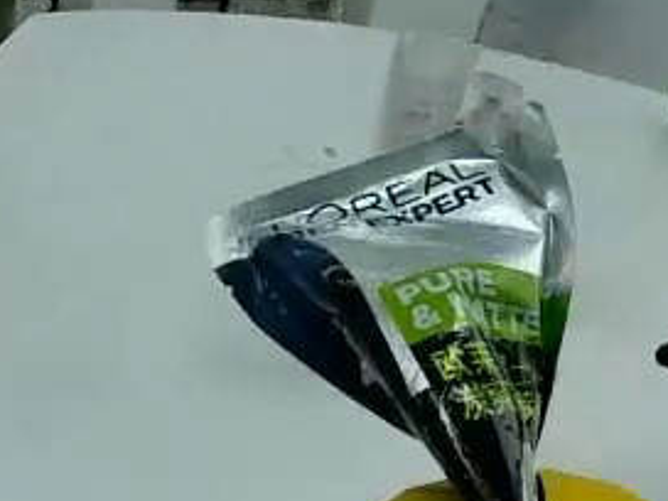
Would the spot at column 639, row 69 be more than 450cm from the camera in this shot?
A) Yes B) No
B
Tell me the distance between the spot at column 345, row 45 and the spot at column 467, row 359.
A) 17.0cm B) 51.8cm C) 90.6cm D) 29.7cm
C
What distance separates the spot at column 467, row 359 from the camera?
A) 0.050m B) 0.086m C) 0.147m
B
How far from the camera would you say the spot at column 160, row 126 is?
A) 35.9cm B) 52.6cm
B
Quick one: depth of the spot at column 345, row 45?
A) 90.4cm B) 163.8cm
A
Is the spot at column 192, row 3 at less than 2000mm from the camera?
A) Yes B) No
B
